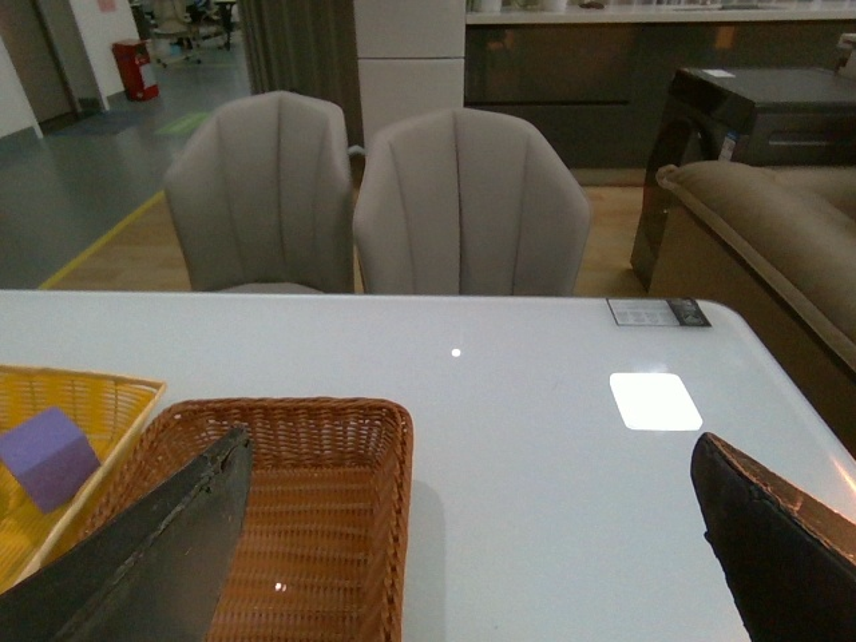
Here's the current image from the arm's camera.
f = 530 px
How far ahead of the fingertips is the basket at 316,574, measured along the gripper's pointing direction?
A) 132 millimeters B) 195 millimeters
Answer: B
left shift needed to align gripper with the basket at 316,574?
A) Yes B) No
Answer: A
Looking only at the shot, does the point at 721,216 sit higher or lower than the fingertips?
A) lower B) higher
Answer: B
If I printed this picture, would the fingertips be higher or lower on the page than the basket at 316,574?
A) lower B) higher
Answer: B
